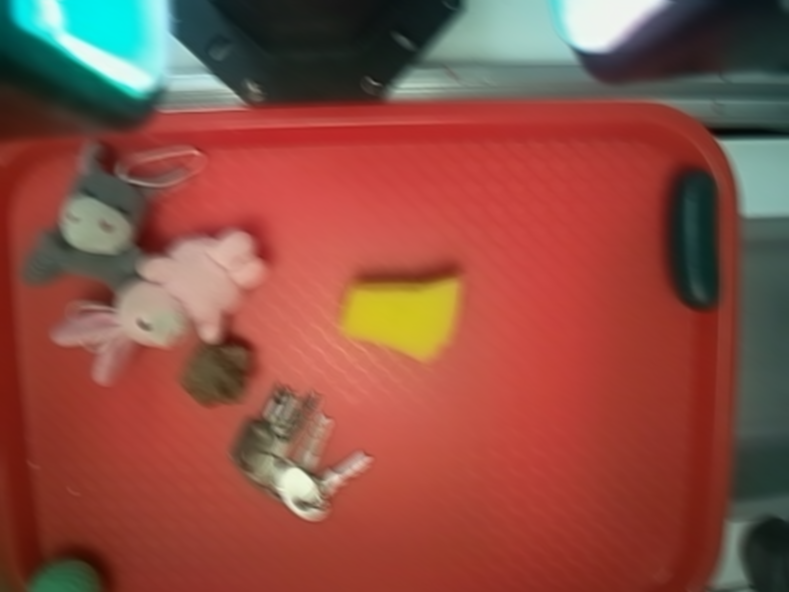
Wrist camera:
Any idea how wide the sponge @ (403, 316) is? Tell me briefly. Roughly 0.036 meters.
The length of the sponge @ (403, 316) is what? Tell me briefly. Approximately 0.057 meters.
